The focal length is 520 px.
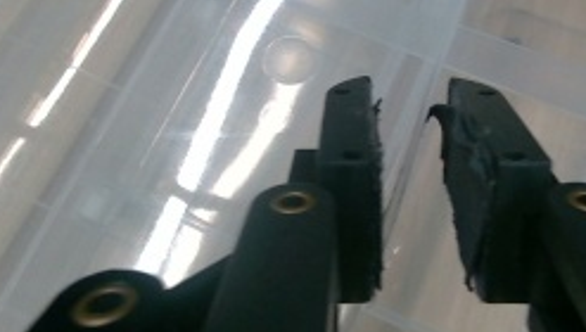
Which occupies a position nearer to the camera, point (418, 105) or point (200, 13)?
point (418, 105)

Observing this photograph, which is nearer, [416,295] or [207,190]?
[416,295]

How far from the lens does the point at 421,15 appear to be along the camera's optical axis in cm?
30.5

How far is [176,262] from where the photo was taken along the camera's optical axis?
297mm

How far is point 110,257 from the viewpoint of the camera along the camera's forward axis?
12.02 inches

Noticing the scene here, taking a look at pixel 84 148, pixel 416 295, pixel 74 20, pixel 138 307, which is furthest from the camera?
pixel 74 20

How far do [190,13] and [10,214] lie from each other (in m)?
0.16

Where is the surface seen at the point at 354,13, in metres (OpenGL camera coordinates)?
(0.039, 0.096, -0.314)

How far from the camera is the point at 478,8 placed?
300 millimetres

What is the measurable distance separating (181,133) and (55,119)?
79 millimetres

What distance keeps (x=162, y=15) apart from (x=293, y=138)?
4.79 inches

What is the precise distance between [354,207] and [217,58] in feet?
0.84

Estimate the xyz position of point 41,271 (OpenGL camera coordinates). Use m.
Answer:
(-0.136, -0.057, -0.311)

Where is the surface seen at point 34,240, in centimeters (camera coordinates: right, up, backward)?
(-14.3, -4.1, -31.6)

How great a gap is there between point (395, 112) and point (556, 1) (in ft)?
0.41

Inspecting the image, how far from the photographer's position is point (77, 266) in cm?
30.8

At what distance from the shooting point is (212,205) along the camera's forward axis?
301 mm

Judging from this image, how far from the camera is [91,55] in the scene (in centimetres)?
33.9

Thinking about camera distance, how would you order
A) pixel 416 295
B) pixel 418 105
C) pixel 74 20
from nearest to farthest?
pixel 416 295 → pixel 418 105 → pixel 74 20

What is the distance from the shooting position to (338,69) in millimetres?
307

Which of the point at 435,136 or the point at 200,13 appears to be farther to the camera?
the point at 200,13

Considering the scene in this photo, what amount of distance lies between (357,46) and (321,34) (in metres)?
0.02

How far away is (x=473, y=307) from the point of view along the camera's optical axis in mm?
261
